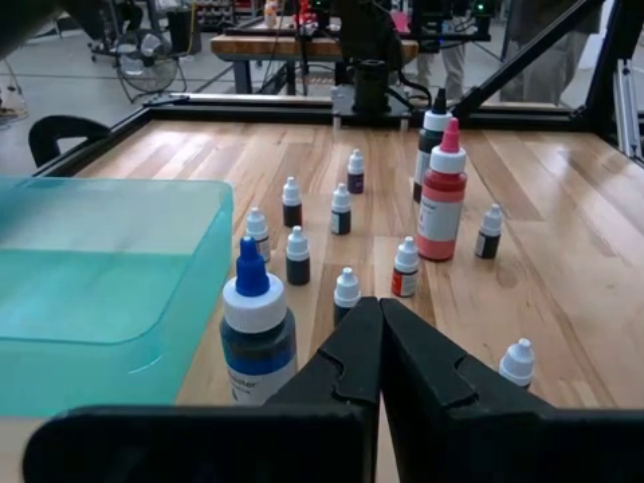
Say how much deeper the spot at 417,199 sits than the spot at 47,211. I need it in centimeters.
I'd say 9.4cm.

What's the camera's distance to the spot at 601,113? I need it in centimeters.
Depth: 66.7cm.

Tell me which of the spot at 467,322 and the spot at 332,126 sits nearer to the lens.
I'd say the spot at 467,322.

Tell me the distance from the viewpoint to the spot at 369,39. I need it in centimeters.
Close to 63.4cm.

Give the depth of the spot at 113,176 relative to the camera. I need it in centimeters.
Roughly 54.8cm.

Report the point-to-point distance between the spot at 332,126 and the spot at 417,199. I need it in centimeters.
Roughly 28.9cm.

